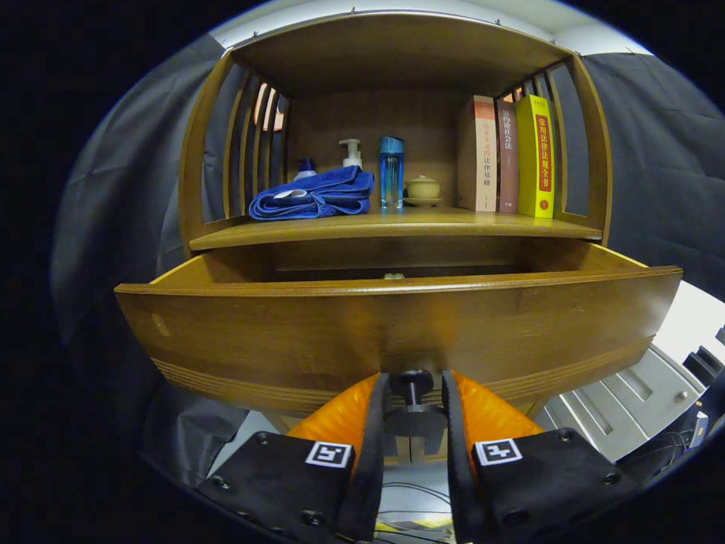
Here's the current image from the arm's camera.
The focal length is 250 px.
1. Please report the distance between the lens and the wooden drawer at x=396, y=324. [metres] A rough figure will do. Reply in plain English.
Maybe 0.12 metres.
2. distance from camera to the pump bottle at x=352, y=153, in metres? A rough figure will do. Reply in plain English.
Roughly 0.52 metres.
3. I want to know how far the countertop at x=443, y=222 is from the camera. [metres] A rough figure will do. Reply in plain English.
Maybe 0.25 metres.
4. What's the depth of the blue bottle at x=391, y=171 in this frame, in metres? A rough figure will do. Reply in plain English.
It's roughly 0.51 metres from the lens.
